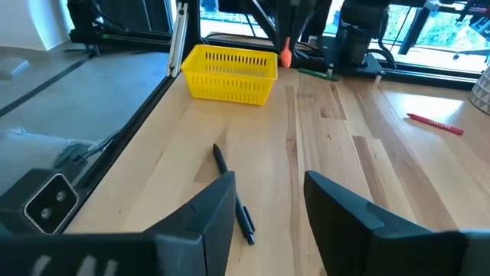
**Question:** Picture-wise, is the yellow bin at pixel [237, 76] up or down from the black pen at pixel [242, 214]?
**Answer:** up

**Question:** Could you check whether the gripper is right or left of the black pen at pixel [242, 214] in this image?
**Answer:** right

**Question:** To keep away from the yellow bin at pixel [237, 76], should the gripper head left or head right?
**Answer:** right

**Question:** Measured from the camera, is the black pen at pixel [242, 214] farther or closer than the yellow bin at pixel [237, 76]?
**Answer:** closer

